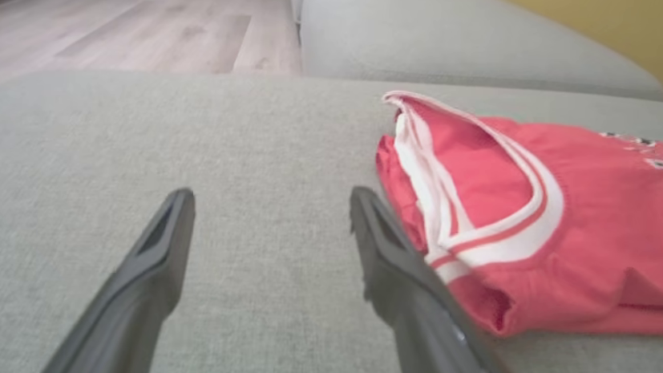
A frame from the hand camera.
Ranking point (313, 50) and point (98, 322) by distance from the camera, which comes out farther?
Point (313, 50).
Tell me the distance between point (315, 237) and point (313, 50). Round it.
~86 cm.
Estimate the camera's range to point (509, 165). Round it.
~25 cm.
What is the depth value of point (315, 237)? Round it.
~22 cm.
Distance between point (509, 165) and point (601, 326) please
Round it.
~9 cm.
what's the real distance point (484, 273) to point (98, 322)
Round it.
~15 cm.
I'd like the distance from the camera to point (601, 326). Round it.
~19 cm.
